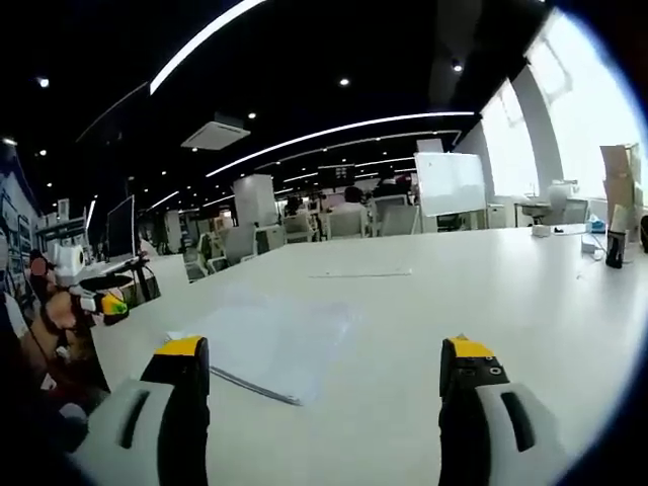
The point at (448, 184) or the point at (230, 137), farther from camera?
the point at (230, 137)
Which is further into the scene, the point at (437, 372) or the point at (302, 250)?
the point at (302, 250)
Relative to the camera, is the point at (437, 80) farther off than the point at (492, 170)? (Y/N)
N
